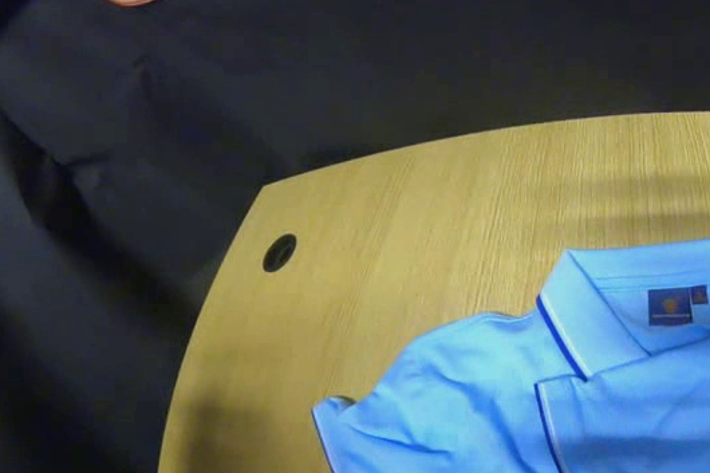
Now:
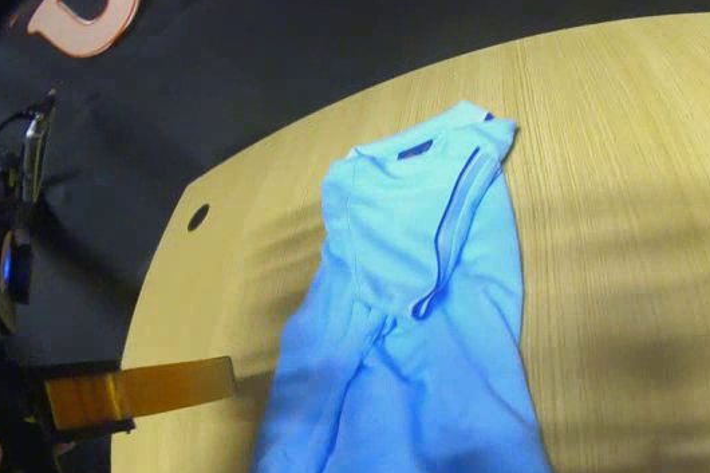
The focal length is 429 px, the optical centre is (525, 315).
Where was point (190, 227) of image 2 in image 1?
[268, 264]
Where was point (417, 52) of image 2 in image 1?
[650, 89]
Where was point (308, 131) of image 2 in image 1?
[463, 165]
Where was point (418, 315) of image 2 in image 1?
out of view
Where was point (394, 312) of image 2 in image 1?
out of view
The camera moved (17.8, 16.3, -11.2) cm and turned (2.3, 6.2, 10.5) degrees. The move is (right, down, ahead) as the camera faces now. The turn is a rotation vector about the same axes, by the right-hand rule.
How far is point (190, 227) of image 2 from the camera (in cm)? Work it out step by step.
In image 1: (268, 264)
Lens distortion: too large to triangulate
Depth ≈ 52.0 cm
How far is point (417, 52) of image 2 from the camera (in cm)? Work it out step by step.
In image 1: (650, 89)
Lens distortion: too large to triangulate
Depth ≈ 46.0 cm
